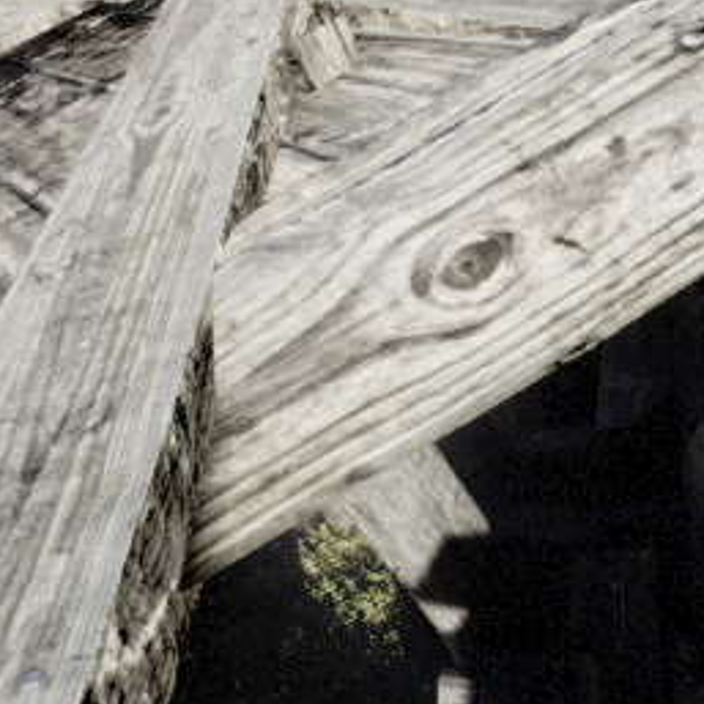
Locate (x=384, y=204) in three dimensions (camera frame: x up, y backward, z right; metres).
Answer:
(0.20, -1.21, 0.04)

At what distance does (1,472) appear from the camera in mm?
1028

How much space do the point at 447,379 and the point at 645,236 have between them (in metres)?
0.31

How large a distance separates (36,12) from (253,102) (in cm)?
231

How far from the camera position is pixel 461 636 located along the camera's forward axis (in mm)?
5000

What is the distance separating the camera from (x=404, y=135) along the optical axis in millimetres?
1297

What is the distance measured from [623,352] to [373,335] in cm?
473

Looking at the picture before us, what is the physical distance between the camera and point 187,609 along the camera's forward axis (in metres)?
2.34

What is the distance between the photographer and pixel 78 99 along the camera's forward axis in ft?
7.89

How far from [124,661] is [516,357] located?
665 millimetres

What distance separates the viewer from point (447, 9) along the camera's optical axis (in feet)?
5.82

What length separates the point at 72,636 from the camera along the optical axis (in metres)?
0.81

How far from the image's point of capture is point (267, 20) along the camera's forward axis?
1858mm

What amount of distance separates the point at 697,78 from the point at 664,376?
441cm

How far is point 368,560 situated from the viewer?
7471 millimetres

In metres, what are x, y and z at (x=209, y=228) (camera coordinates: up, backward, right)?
(0.18, -1.29, -0.22)

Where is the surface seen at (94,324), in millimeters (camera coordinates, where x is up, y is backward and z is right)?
(39, -1196, -368)
